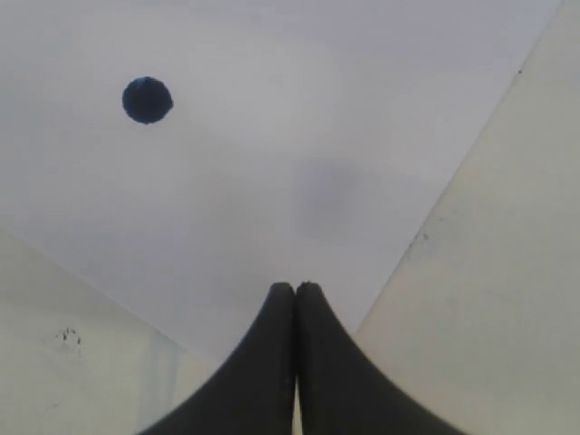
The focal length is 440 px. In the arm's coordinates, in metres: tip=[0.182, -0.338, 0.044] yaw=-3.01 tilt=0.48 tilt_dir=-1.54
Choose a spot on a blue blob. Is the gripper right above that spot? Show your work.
Blue blob: at (148, 101)
Going straight down, the gripper lands at: (289, 305)
Gap right in the image ≈ -0.048 m
Gap up in the image ≈ 0.067 m
Image right, in the arm's axes = (cos(yaw), sin(yaw)) = (cos(-3.01), sin(-3.01)) = (-0.991, -0.131)
Image up, in the arm's axes = (-sin(yaw), cos(yaw)) = (0.131, -0.991)
Move = gap right × image right + gap up × image up = -0.048 × (-0.991, -0.131) + 0.067 × (0.131, -0.991) = (0.056, -0.060) m
New position = tip + move = (0.182, -0.338) + (0.056, -0.060) = (0.238, -0.398) m
Length of the move = √(0.056² + (-0.060)²) = 0.082 m
Lined up (within 0.02 m)? 0.082 ≥ 0.02, so no
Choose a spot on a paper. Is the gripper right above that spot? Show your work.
Paper: at (324, 118)
Going straight down, the gripper lands at: (289, 305)
Gap right in the image ≈ 0.012 m
Gap up in the image ≈ 0.063 m
Image right, in the arm's axes = (cos(yaw), sin(yaw)) = (cos(-3.01), sin(-3.01)) = (-0.991, -0.131)
Image up, in the arm's axes = (-sin(yaw), cos(yaw)) = (0.131, -0.991)
Move = gap right × image right + gap up × image up = 0.012 × (-0.991, -0.131) + 0.063 × (0.131, -0.991) = (-0.004, -0.064) m
New position = tip + move = (0.182, -0.338) + (-0.004, -0.064) = (0.178, -0.402) m
Length of the move = √((-0.004)² + (-0.064)²) = 0.064 m
Lined up (within 0.02 m)? 0.064 ≥ 0.02, so no
